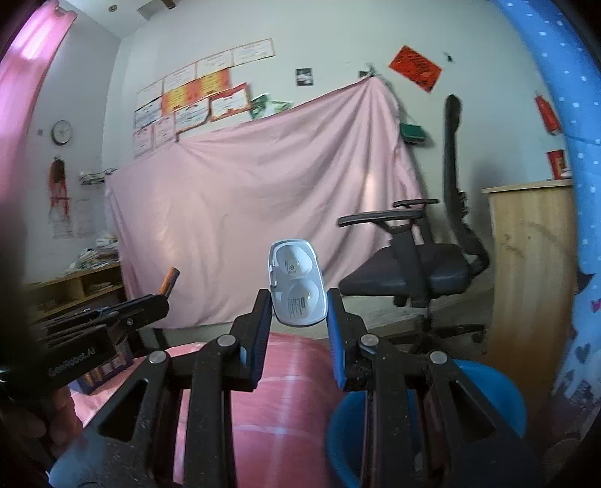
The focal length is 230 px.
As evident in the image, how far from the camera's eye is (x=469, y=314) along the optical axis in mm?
983

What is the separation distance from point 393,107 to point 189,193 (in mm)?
1232

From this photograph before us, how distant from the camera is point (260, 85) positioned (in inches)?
45.22

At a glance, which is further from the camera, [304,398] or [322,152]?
[322,152]

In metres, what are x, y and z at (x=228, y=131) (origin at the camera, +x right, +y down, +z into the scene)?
(-0.390, -0.616, 1.169)

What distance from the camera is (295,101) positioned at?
1142mm

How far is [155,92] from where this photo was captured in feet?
3.96

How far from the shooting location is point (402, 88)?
1.07 meters

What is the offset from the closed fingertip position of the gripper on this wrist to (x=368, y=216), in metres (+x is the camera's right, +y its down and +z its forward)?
(0.175, -0.095, 0.420)

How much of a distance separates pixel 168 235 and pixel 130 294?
450 mm

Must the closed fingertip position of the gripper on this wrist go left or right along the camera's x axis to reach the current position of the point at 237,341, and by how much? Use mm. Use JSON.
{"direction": "left", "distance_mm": 23}

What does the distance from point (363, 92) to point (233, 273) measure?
1254 mm

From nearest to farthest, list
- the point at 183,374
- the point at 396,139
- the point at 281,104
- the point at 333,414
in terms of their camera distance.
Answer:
the point at 183,374
the point at 333,414
the point at 396,139
the point at 281,104

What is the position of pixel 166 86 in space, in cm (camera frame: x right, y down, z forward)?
(-93.9, -111.2, 119.5)

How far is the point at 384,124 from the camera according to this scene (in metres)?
1.04

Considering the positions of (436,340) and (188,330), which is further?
(188,330)

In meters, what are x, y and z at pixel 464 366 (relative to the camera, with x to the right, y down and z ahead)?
(0.262, 0.198, 0.246)

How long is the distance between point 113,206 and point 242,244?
96.2 cm

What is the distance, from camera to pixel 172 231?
1221 mm

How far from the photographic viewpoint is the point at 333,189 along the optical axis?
1.14 m

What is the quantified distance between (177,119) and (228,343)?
158.0cm

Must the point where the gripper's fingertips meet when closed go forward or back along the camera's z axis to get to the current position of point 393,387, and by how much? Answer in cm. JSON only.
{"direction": "back", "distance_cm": 7.7}

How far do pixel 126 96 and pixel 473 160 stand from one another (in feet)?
8.56

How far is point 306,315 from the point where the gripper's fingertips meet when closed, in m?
0.02

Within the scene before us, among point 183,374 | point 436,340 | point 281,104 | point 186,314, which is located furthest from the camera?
point 186,314

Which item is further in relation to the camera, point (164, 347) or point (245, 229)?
point (164, 347)

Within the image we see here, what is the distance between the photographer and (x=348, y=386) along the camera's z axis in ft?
0.21
